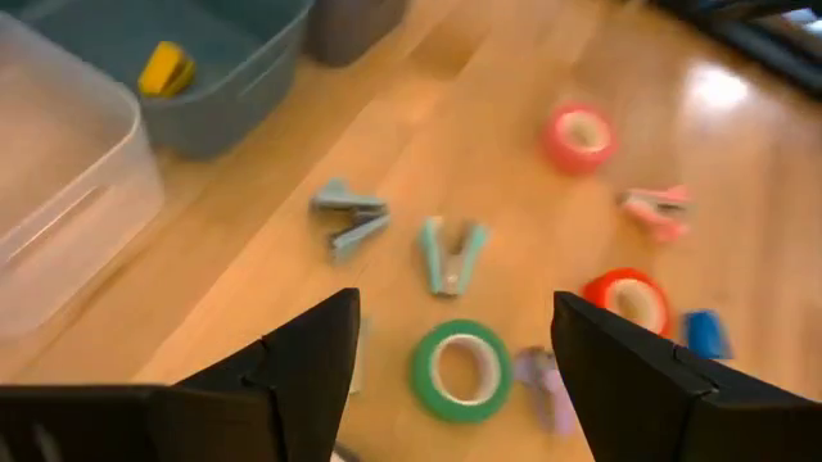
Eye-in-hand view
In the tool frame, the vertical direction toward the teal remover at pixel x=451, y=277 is down.
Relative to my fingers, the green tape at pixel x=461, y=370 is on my right.
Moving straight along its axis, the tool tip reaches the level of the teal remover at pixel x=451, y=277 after 16.4 centimeters.
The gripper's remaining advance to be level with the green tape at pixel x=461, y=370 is 13.2 centimeters.
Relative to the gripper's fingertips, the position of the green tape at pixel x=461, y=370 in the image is lower.
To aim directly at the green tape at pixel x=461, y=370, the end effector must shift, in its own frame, down.
